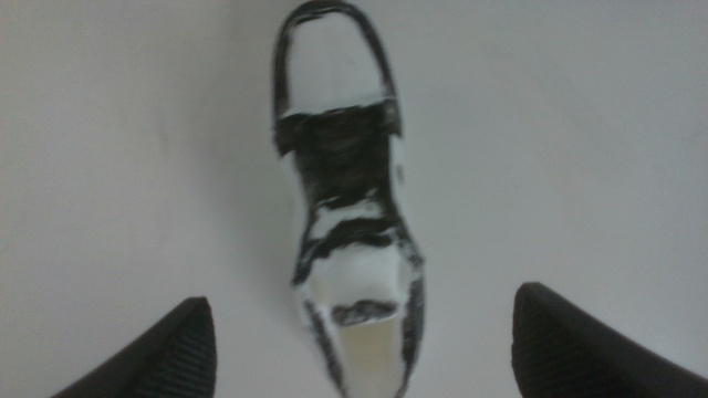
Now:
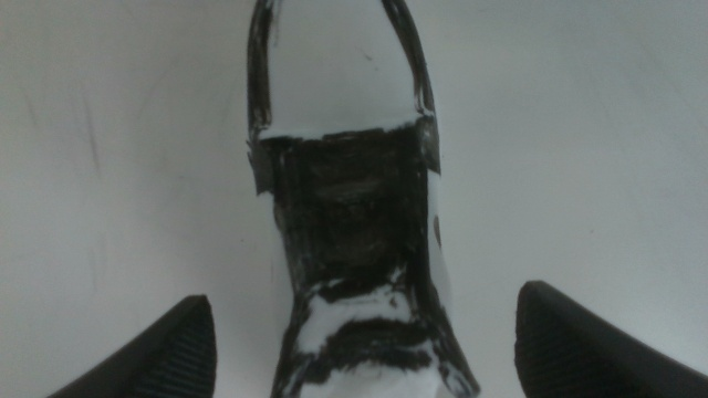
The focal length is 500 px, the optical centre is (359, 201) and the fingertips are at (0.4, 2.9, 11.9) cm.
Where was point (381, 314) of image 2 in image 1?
[361, 215]
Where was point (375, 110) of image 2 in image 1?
[357, 94]
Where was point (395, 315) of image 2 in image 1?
[370, 215]
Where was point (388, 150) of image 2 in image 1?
[365, 119]
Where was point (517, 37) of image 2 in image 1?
[454, 51]
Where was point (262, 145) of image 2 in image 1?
[284, 121]
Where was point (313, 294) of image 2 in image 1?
[319, 206]
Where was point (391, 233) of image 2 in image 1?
[367, 169]
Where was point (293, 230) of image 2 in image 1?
[307, 169]
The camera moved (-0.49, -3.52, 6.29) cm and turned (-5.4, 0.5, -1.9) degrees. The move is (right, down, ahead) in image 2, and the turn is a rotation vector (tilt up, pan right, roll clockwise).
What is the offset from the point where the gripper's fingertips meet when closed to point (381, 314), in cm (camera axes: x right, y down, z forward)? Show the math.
In image 1: (361, 215)
Lens distortion: small
Corrected for the turn = (361, 215) rotated by (5.4, -0.5, 1.9) degrees = (357, 168)
Disparity in y = 168 - 314 = -146 px
Pixels from centre = 168 - 201 = -33 px
Depth = (focal length × move down - pixels from centre × move ahead) / disparity = (500 × (-3.52) - (-33) × 6.29) / (-146) = (-1760 - (-207.57)) / (-146) = -1552.43 / (-146) = 10.6 cm
Right of the camera = (x - centre x) × depth / focal length = (381 - 359) × 10.6 / 500 = 0.5 cm
Down from the camera = (y - centre y) × depth / focal length = (314 - 201) × 10.6 / 500 = 2.4 cm
From the fingertips = (right, down, depth) - fingertips = (0.5, 2.4, 10.6) - (0.4, 2.9, 11.9) = (0.1, -0.5, -1.3) cm
Would closing now pinch that exact spot? yes
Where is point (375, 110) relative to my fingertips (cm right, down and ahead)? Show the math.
In image 1: (357, 94)
Lens distortion: small
Corrected for the turn = (357, 94) rotated by (5.4, -0.5, 1.9) degrees = (357, 43)
Disparity in y = 43 - 110 = -67 px
Pixels from centre = 43 - 201 = -158 px
Depth = (focal length × move down - pixels from centre × move ahead) / disparity = (500 × (-3.52) - (-158) × 6.29) / (-67) = (-1760 - (-993.82)) / (-67) = -766.18 / (-67) = 11.4 cm
Right of the camera = (x - centre x) × depth / focal length = (375 - 359) × 11.4 / 500 = 0.4 cm
Down from the camera = (y - centre y) × depth / focal length = (110 - 201) × 11.4 / 500 = -2.1 cm
From the fingertips = (right, down, depth) - fingertips = (0.4, -2.1, 11.4) - (0.4, 2.9, 11.9) = (0.0, -5.0, -0.5) cm
Would closing now pinch that exact spot? no
